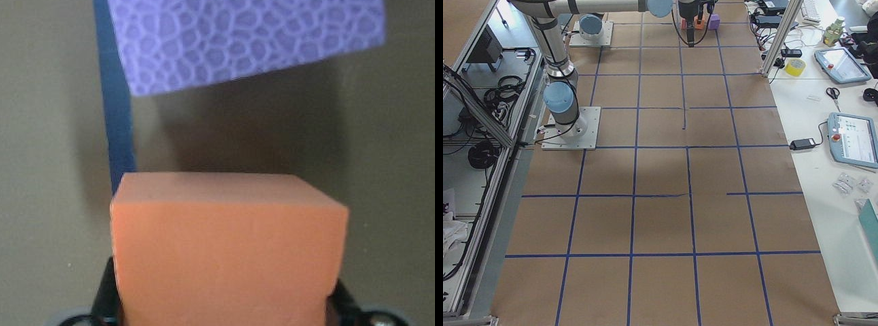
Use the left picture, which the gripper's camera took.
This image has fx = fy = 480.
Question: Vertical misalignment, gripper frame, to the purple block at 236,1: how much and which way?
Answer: Up 8 centimetres

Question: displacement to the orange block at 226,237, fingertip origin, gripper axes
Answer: Right 0 centimetres, up 3 centimetres, back 3 centimetres

